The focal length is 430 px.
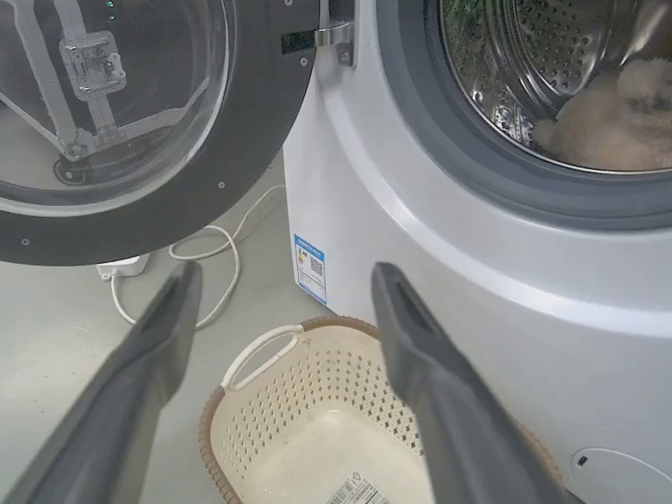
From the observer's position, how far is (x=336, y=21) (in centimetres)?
42.0

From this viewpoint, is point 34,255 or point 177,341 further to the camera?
point 34,255

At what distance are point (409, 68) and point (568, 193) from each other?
178mm

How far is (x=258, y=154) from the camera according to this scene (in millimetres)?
443

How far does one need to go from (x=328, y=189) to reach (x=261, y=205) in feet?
1.613

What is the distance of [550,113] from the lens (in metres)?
0.657

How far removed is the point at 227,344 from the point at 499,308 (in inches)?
16.56

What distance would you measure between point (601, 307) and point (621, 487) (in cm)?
19.3

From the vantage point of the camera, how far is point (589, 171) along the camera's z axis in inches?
16.63

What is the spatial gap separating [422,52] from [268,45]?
15.0cm

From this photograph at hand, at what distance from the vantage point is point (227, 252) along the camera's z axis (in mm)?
856

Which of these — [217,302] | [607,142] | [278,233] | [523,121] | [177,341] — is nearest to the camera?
[177,341]

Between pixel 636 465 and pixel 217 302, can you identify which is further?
pixel 217 302

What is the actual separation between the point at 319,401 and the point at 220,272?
0.352 metres

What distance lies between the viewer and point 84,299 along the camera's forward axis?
0.748 m

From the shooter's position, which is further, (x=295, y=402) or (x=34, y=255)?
(x=295, y=402)

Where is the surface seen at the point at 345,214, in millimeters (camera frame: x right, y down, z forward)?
(10, -47, 544)

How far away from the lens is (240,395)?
45.3cm

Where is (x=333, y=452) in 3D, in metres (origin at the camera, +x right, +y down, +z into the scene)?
(-0.004, 0.252, 0.533)

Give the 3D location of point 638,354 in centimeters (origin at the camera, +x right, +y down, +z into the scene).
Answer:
(23.5, 8.0, 35.7)

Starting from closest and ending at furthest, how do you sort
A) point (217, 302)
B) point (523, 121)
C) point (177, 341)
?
point (177, 341), point (523, 121), point (217, 302)

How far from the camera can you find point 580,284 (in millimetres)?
382

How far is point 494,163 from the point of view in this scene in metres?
0.415
